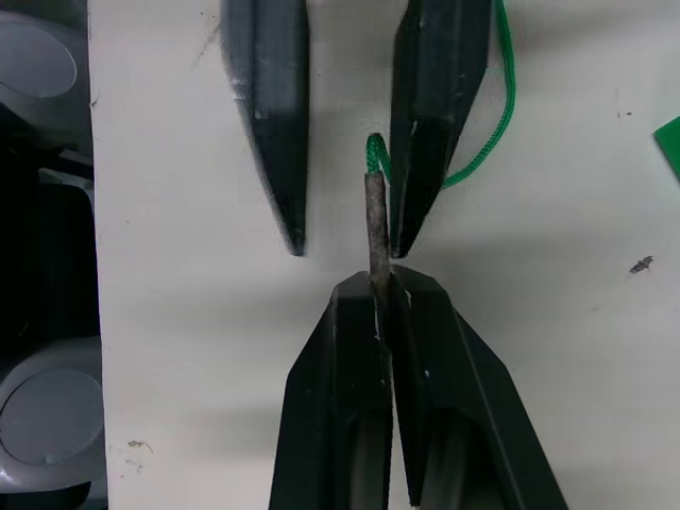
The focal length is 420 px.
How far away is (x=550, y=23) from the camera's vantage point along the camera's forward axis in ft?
0.439

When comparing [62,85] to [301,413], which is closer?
[301,413]

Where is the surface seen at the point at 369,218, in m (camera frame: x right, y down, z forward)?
(0.006, -0.007, 0.093)

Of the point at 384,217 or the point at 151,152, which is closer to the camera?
the point at 384,217

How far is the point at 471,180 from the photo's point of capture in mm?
127

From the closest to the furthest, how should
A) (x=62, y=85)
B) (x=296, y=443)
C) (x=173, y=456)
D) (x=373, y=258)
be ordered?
(x=296, y=443)
(x=373, y=258)
(x=173, y=456)
(x=62, y=85)

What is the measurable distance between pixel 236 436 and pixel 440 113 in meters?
0.104

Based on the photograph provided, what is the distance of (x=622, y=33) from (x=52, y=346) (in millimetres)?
329

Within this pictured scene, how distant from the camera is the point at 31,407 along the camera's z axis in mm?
238

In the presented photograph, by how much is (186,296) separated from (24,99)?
290mm

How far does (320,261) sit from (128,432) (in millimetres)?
78

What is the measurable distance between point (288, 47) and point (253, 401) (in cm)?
9.6

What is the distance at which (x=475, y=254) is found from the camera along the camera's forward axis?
0.123 m

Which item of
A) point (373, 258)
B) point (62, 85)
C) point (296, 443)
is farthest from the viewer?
point (62, 85)

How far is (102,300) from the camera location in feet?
0.434

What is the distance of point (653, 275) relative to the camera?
0.121 meters

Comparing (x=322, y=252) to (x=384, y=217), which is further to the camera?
(x=322, y=252)

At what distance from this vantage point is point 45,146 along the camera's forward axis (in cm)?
33.6

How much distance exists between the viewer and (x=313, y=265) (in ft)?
0.417

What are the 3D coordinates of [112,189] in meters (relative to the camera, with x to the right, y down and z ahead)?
(-0.076, -0.020, 0.138)

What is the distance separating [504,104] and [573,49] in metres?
0.030

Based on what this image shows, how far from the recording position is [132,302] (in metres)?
0.131

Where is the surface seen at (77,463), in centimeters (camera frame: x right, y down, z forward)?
(-15.8, 12.8, 24.7)
